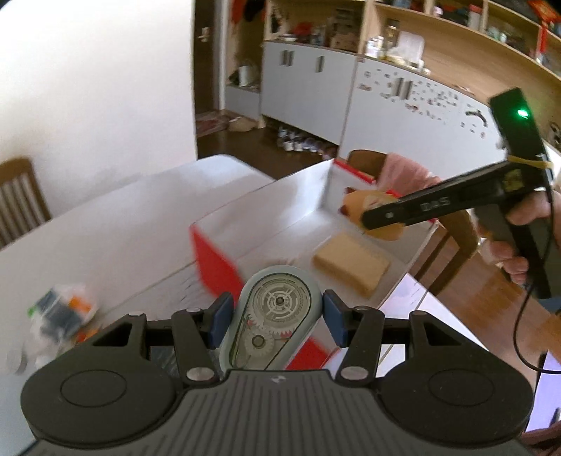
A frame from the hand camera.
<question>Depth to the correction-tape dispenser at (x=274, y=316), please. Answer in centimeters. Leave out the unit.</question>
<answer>13.0</answer>
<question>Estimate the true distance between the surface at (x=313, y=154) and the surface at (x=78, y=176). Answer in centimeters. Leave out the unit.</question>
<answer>191.0</answer>
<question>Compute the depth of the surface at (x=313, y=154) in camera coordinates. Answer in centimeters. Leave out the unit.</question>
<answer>230.3</answer>
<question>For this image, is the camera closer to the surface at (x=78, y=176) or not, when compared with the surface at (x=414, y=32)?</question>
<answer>Yes</answer>
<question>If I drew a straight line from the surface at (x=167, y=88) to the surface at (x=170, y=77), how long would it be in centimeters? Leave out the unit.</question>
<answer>6.1</answer>
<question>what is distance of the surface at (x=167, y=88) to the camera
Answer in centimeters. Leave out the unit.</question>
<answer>104.1</answer>
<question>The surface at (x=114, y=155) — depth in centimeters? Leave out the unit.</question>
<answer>103.0</answer>
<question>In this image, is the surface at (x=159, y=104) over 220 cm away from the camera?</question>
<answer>No</answer>
